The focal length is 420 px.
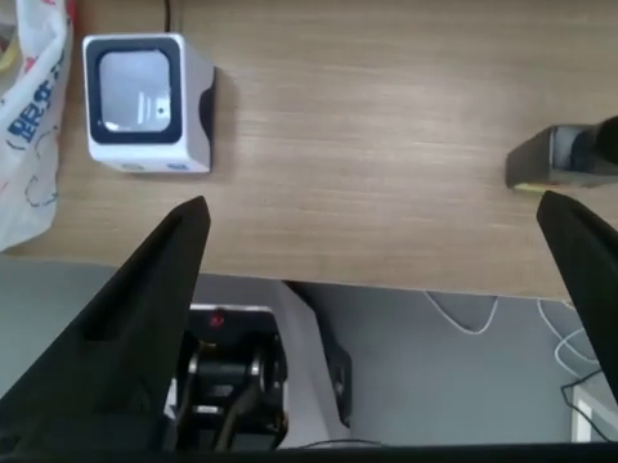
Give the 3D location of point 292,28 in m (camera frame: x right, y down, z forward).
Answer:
(-0.015, -0.200, 0.414)

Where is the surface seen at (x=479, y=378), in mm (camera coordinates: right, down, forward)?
(455, 393, 1086)

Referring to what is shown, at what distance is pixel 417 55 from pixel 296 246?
8.51 inches

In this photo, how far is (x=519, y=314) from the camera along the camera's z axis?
42.43 inches

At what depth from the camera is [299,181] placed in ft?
1.334

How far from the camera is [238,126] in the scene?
1.373 feet

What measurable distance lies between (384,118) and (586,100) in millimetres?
187

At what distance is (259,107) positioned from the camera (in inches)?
16.38

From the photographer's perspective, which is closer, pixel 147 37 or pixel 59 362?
pixel 59 362

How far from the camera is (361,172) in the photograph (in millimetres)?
398

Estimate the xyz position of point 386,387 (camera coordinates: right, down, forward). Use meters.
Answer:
(0.211, 0.421, 1.119)

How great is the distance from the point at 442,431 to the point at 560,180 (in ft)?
3.230

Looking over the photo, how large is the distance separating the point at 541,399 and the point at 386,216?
973mm

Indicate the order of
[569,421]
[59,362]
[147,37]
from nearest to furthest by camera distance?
1. [59,362]
2. [147,37]
3. [569,421]

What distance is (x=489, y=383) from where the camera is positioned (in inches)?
42.58

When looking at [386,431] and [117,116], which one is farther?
[386,431]

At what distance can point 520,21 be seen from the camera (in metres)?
0.379

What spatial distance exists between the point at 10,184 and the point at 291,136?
10.21 inches

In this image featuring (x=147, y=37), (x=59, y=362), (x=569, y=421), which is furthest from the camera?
(x=569, y=421)

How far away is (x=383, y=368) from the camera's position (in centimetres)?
112.3

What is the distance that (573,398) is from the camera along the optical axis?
1043mm

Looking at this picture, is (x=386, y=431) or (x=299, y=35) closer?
(x=299, y=35)

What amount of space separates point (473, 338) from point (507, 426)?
0.246 meters
